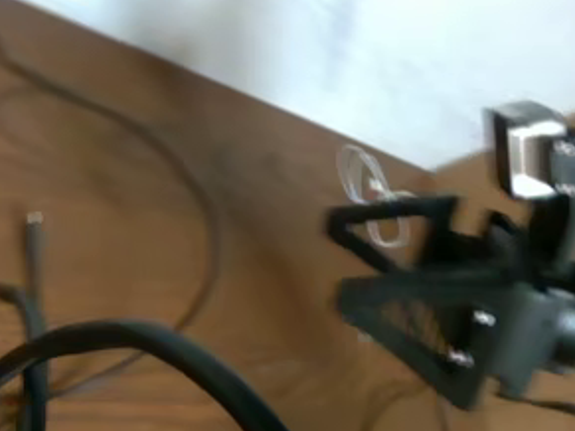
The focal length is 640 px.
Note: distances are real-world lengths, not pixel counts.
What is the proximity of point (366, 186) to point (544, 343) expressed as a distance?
643mm

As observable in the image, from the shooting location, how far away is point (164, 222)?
1.873 ft

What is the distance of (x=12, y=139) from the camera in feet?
1.560

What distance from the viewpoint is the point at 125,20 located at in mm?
571

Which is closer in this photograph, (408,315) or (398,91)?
(408,315)

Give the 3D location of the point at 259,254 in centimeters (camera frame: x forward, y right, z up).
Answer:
(66.4, -2.8, -4.0)

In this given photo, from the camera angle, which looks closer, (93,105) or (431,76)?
(93,105)

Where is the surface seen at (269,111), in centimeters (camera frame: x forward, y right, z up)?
(77.0, -2.0, 12.2)

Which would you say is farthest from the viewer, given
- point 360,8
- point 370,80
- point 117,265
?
point 370,80

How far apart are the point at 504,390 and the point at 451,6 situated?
47.5cm

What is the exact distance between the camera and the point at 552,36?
741mm

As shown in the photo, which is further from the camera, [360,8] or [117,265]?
[360,8]

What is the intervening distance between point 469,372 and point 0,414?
29.5cm

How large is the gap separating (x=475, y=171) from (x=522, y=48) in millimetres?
335

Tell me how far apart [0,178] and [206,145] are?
0.766 feet

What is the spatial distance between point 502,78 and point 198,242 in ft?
1.542

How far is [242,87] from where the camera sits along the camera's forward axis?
28.47 inches

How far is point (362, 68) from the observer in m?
0.734

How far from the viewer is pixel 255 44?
2.120 feet

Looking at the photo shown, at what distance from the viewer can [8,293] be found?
1.417 ft

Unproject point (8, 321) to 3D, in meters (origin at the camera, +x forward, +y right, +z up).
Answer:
(0.425, -0.183, -0.070)

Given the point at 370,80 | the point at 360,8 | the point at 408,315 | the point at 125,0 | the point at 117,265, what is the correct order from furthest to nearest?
the point at 370,80 → the point at 360,8 → the point at 125,0 → the point at 117,265 → the point at 408,315

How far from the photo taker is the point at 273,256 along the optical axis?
26.89 inches
